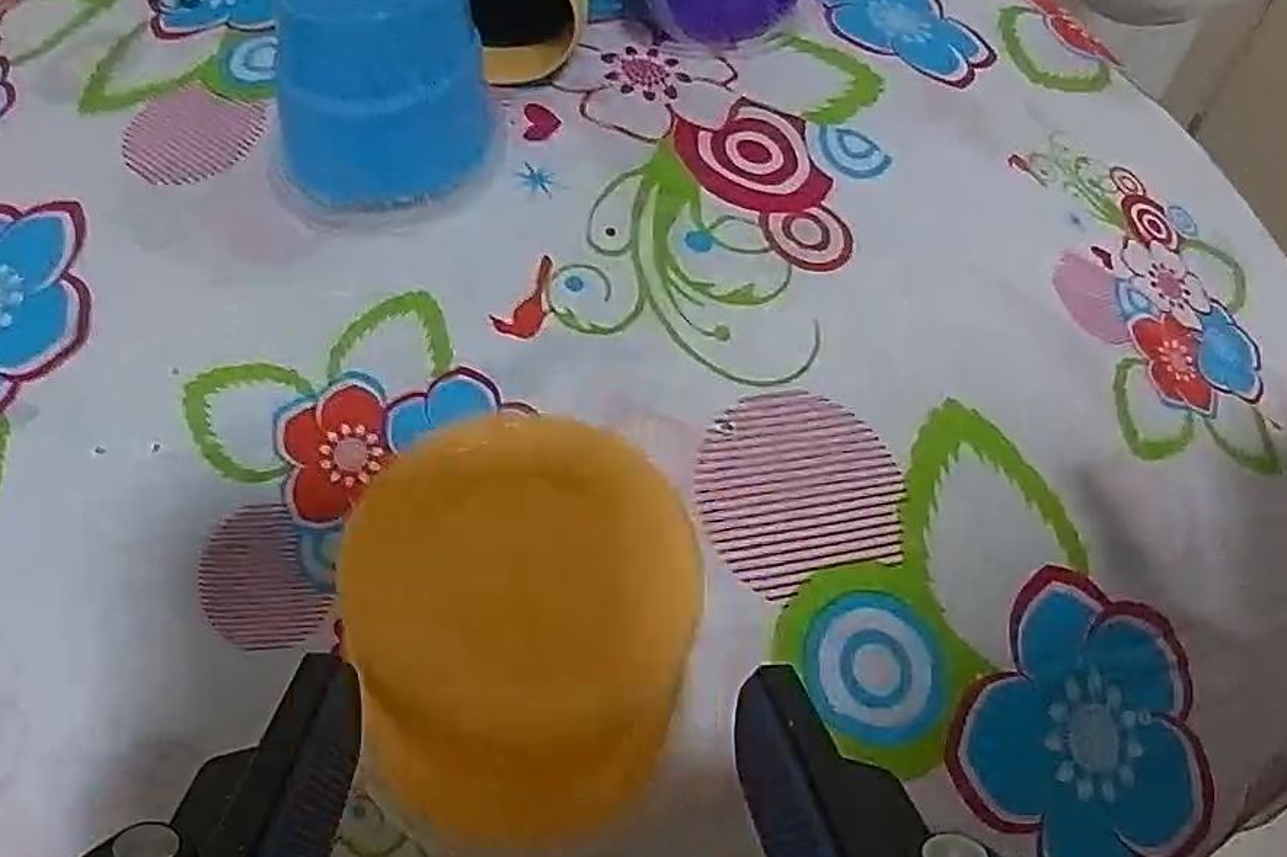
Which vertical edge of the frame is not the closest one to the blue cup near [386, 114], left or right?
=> Right.
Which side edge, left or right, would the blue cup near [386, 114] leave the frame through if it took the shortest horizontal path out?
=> Left.
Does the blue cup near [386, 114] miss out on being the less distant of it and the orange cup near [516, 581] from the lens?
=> Yes.
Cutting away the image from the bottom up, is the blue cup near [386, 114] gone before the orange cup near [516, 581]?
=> No.
